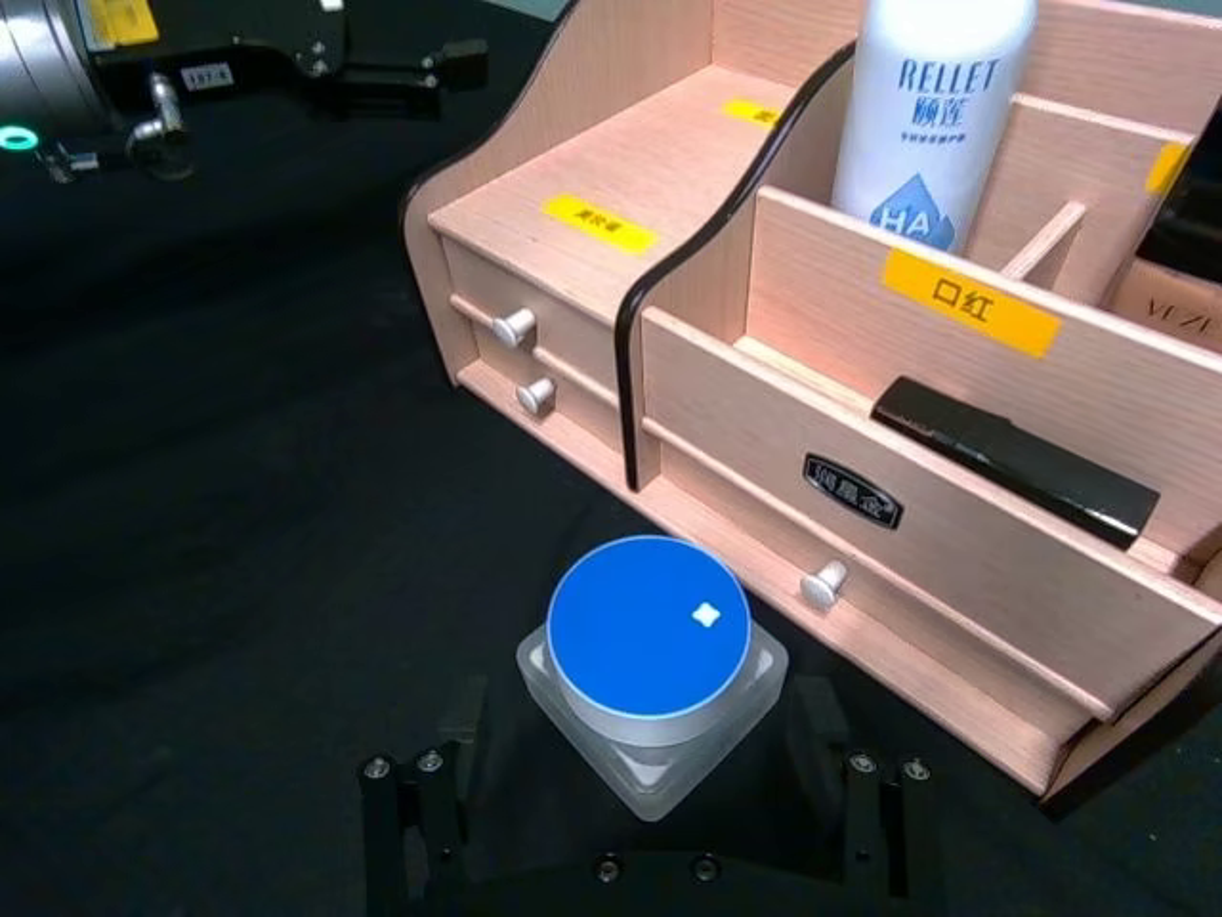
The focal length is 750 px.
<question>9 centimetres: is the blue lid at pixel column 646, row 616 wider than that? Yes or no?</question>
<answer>no</answer>
